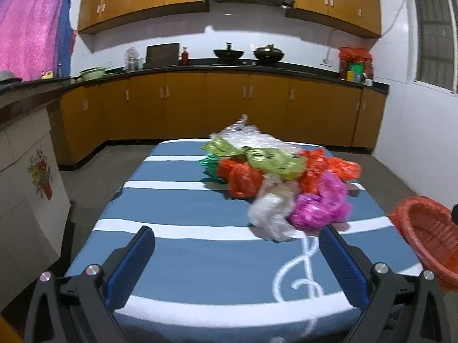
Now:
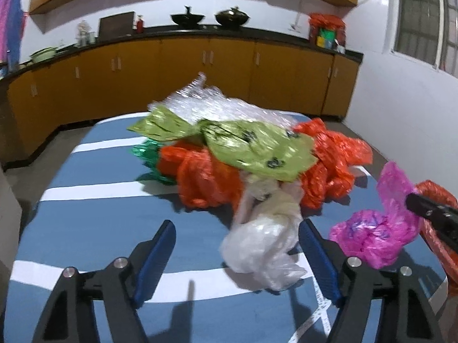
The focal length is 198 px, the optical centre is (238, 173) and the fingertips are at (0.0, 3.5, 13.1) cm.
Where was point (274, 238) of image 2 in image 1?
[274, 203]
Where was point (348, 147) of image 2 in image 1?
[343, 167]
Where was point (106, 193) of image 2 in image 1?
[177, 186]
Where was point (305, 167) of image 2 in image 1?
[297, 171]
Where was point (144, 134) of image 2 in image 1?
[209, 152]
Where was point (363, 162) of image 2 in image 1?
[353, 177]
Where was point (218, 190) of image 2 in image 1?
[251, 185]
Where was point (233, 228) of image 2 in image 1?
[256, 200]
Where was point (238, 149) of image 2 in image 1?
[264, 162]
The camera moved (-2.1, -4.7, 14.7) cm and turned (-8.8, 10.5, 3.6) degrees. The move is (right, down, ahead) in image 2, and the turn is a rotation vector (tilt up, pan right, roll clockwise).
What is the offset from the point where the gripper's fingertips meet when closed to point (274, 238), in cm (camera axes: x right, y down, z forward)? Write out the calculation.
Same point in image 1: (274, 203)
Lens distortion: small
Without the rotation = (274, 203) rotated by (8.8, -10.5, -3.6) degrees = (238, 171)
Disparity in y = 171 − 238 = -67 px
Pixels from centre = 171 − 173 = -2 px
Depth = (focal length × move down − pixels from centre × move ahead) / disparity = (198 × (-4.7) − (-2) × 14.7) / (-67) = (-930.6 − (-29.4)) / (-67) = -901.2 / (-67) = 13.5 cm
Right of the camera ≈ 2.5 cm
Down from the camera ≈ 4.6 cm
Offset = (right, down, depth) − fingertips = (2.5, 4.6, 13.5) − (0.0, 3.5, 13.1) = (2.5, 1.1, 0.4) cm
Is that point where the fingertips would close? maybe
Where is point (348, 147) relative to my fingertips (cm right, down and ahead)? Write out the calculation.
Same point in image 1: (343, 167)
Lens distortion: large, but it mostly cancels out here
Without the rotation = (343, 167) rotated by (8.8, -10.5, -3.6) degrees = (300, 133)
Disparity in x = 300 − 348 = -48 px
Pixels from centre = 300 − 238 = 62 px
Depth = (focal length × move right − pixels from centre × move ahead) / disparity = (198 × (-2.1) − 62 × 14.7) / (-48) = (-415.8 − 911.4) / (-48) = -1327.2 / (-48) = 27.7 cm
Right of the camera ≈ 17.5 cm
Down from the camera ≈ -4.1 cm
Offset = (right, down, depth) − fingertips = (17.5, -4.1, 27.7) − (0.0, 3.5, 13.1) = (17.5, -7.6, 14.6) cm
Is that point where the fingertips would close? no
